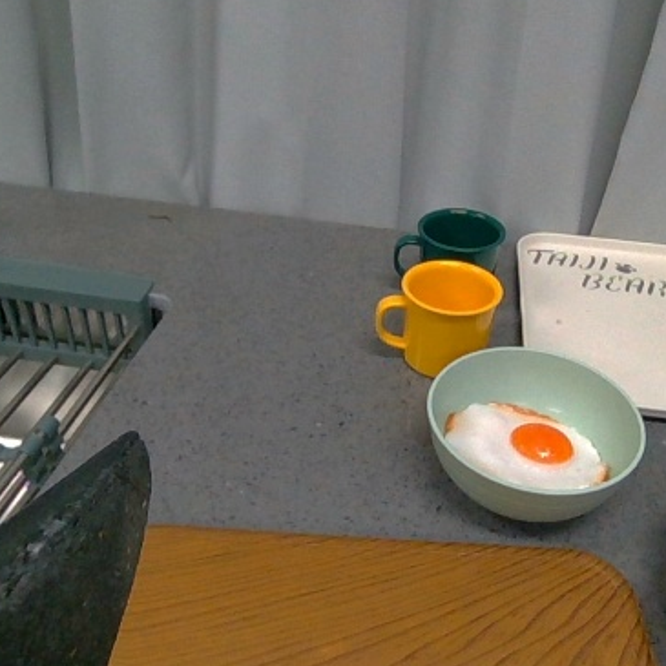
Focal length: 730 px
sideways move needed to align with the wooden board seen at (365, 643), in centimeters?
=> left 1.7 centimeters
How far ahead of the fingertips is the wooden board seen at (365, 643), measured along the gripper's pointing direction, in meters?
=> 0.155 meters
